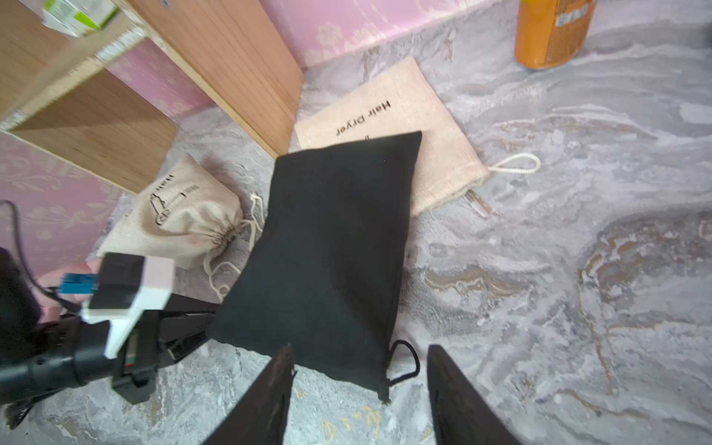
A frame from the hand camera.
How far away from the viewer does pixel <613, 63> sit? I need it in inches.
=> 10.2 inches
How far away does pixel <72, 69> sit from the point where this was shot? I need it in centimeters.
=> 28.8 centimeters
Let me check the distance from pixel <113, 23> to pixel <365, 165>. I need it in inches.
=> 13.9 inches
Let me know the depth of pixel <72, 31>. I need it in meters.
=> 0.373 meters
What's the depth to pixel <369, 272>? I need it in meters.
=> 0.230 meters
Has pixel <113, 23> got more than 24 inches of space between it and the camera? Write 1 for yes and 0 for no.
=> 0
